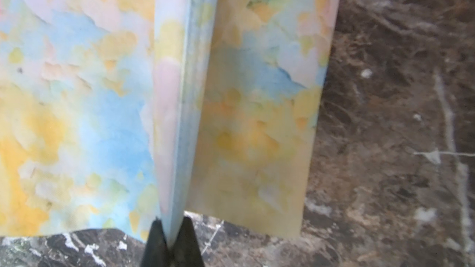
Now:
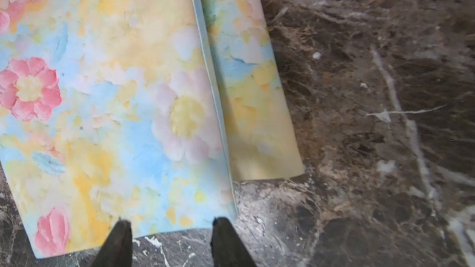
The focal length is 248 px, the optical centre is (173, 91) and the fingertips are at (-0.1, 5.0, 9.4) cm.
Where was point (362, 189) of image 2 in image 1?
[393, 238]
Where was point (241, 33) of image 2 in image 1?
[302, 37]
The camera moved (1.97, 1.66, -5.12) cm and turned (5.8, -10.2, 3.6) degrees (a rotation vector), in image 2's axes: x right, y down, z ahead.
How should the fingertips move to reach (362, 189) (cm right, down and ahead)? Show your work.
Match in image 1: (393, 238)
Lens distortion: small
Without the rotation = (393, 238) rotated by (-5.8, 10.2, -3.6) degrees = (525, 293)
Disparity in x = 525 − 362 = 163 px
Pixels from centre = 525 − 173 = 352 px
Depth = (focal length × move right − pixels from centre × move ahead) / disparity = (248 × 1.97 − 352 × (-5.12)) / 163 = (488.56 − (-1802.24)) / 163 = 2290.8 / 163 = 14.1 cm
Right of the camera ≈ 10.9 cm
Down from the camera ≈ 5.2 cm
Offset = (right, down, depth) − fingertips = (10.9, 5.2, 14.1) − (-0.1, 5.0, 9.4) = (11.0, 0.2, 4.7) cm
Is that point where the fingertips would close? no
